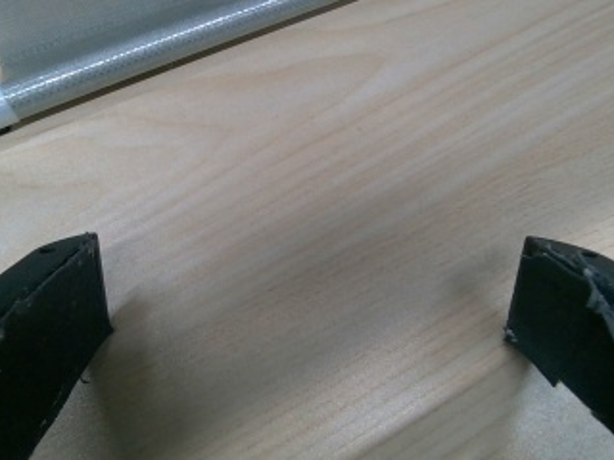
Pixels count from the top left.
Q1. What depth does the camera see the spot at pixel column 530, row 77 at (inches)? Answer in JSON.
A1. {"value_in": 5.6}

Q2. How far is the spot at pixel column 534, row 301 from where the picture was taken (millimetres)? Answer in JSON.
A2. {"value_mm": 83}

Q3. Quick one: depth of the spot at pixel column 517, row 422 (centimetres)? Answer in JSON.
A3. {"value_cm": 9.6}

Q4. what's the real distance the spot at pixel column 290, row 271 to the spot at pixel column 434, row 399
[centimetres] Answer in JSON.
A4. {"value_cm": 4.5}

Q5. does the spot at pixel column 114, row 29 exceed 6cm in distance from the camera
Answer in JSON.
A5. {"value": true}

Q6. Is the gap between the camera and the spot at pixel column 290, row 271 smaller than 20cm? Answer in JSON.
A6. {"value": true}

